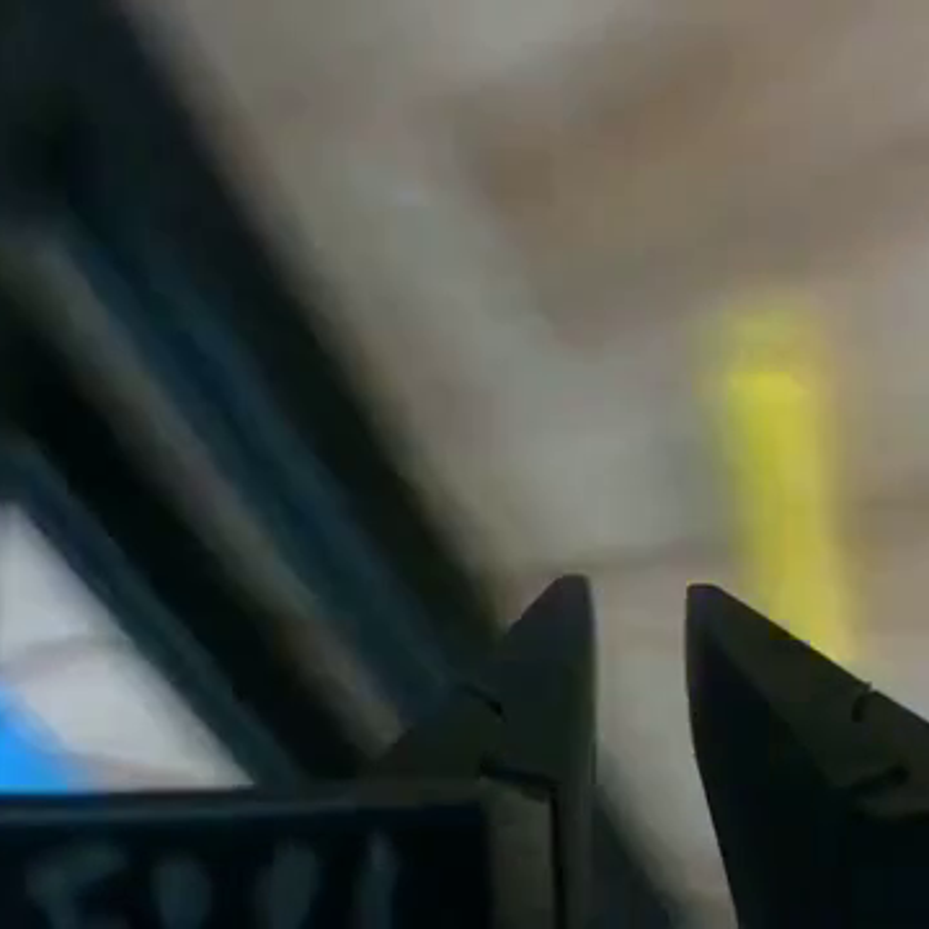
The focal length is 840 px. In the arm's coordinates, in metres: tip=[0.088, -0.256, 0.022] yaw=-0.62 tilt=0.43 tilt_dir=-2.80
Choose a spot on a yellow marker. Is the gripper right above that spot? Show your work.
Yellow marker: at (775, 491)
Spot straight below the gripper: (675, 505)
Offset right in the image ≈ 0.014 m
Offset up in the image ≈ 0.006 m
Image right, in the arm's axes = (cos(yaw), sin(yaw)) = (cos(-0.62), sin(-0.62)) = (0.814, -0.581)
Image up, in the arm's axes = (-sin(yaw), cos(yaw)) = (0.581, 0.814)
Move = offset right · image right + offset up · image up = 0.014 · (0.814, -0.581) + 0.006 · (0.581, 0.814) = (0.015, -0.003) m
Target = tip + move = (0.088, -0.256) + (0.015, -0.003) = (0.103, -0.259) m
Distance to move = √(0.015² + (-0.003)²) = 0.015 m
Lined up (within 0.02 m)? 0.015 < 0.02, so yes
